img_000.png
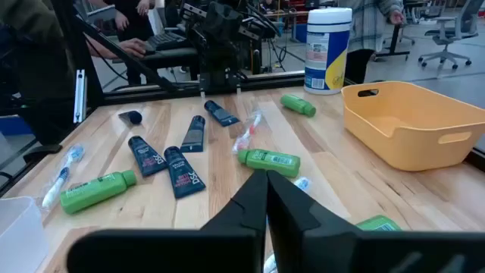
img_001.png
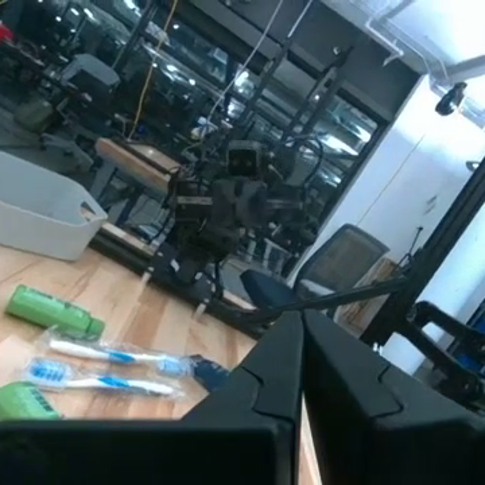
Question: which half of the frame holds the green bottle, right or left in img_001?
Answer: left

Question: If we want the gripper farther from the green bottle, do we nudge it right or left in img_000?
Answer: right

